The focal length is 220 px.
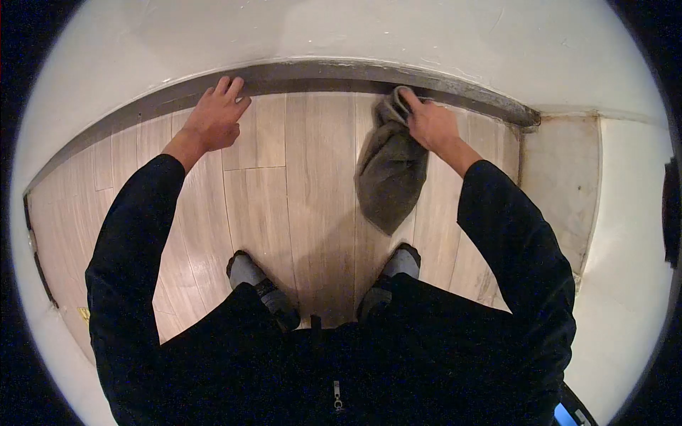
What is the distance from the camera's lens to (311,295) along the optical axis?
1.756 ft

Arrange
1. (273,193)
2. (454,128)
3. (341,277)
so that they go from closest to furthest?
(454,128), (273,193), (341,277)

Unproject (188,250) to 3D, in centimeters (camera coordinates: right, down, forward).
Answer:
(-41.6, 10.0, 47.0)

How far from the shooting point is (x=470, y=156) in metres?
0.311

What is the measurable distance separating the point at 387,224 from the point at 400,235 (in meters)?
0.048

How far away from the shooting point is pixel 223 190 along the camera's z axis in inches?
17.59

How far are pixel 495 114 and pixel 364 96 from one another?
387 mm

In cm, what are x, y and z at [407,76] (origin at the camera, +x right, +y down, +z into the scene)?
(12.4, -26.9, 35.7)

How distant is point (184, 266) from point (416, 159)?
0.660m

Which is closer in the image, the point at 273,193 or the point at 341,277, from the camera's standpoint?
the point at 273,193

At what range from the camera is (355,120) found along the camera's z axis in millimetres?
444

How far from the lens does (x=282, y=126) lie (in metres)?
0.426

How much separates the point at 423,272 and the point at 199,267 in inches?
24.32

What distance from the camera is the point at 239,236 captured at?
18.71 inches

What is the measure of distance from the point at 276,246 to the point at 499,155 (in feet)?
2.166

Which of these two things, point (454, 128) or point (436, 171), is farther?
point (436, 171)

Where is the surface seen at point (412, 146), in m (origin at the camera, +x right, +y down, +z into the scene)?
(0.145, -0.140, 0.436)

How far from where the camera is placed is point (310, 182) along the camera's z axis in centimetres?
46.9

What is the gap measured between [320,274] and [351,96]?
0.425 metres

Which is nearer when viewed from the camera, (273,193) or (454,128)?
(454,128)

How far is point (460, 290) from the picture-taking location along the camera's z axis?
0.605 meters

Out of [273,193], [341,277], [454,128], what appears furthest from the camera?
[341,277]

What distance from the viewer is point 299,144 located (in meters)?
0.444
